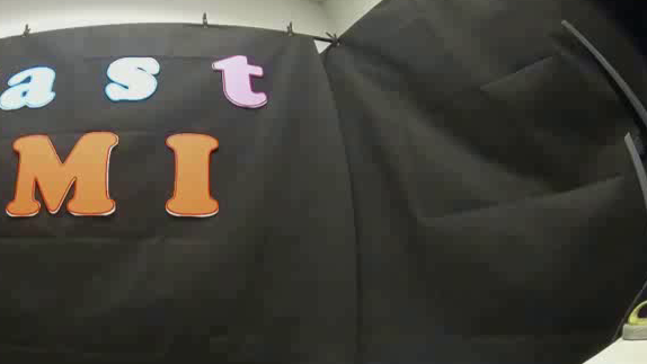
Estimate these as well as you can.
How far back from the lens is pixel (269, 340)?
111.1 cm
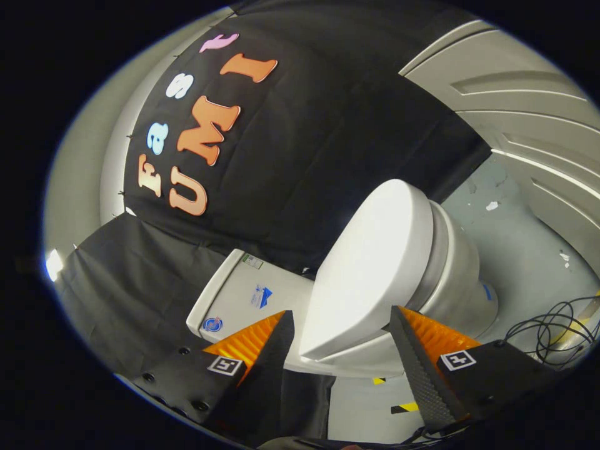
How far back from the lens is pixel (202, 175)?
118.8 cm
